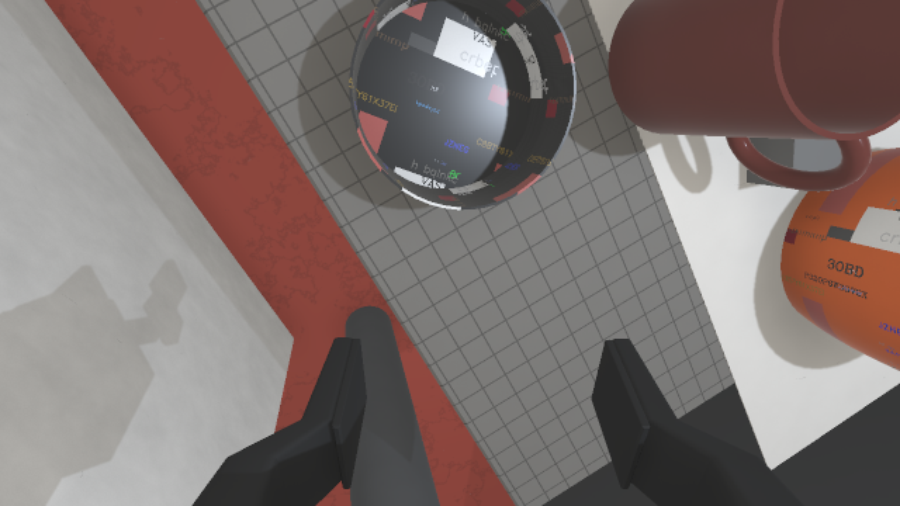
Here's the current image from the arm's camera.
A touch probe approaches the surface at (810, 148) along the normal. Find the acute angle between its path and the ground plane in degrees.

90 degrees

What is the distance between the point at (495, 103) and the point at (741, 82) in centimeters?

11.3 centimetres

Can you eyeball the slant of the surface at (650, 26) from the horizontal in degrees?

89 degrees

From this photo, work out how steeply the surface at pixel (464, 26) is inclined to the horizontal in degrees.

0 degrees

